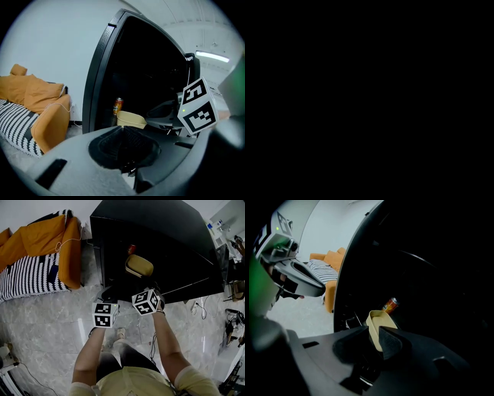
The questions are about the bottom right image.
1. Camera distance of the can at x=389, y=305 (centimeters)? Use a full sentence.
In camera coordinates, the can at x=389, y=305 has a depth of 29.3 centimetres.
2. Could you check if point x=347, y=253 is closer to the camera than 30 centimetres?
yes
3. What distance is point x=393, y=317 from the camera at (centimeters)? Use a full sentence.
From where the picture was taken, point x=393, y=317 is about 33.4 centimetres away.
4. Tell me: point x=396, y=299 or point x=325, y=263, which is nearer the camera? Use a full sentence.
When point x=396, y=299 and point x=325, y=263 are compared by distance to the camera, the closer is point x=396, y=299.
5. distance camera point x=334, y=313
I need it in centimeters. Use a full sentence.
From the look of it, point x=334, y=313 is 24.6 centimetres from the camera.
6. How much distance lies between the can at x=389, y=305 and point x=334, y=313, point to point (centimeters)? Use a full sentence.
In the real scene, the can at x=389, y=305 and point x=334, y=313 are separated by 28.2 centimetres, point to point.
